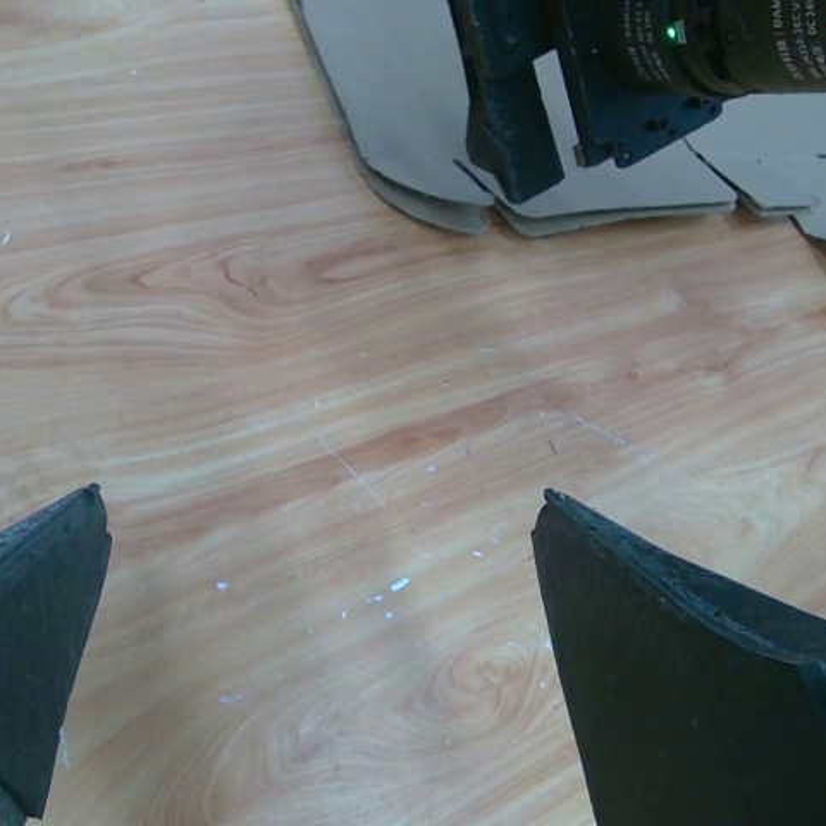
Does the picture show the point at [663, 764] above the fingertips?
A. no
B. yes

A.

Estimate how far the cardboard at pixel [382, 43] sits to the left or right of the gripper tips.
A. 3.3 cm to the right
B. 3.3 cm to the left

A.

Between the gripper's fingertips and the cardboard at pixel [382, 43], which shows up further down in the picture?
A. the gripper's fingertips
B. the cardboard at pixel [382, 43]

A.

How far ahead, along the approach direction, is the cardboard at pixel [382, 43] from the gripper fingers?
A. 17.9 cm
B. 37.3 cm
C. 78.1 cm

B.

